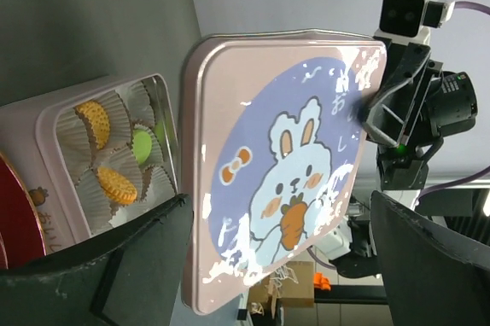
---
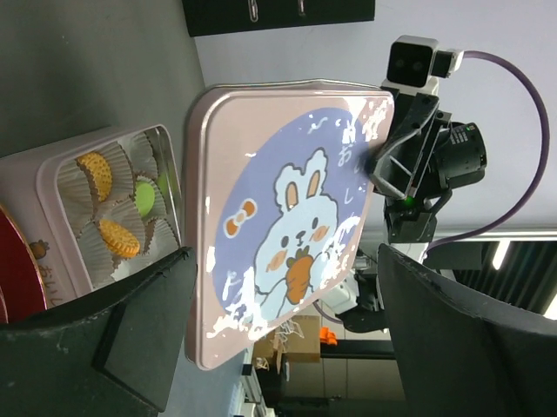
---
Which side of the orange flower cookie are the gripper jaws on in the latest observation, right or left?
Right
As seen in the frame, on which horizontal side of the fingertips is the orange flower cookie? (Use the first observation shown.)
Left
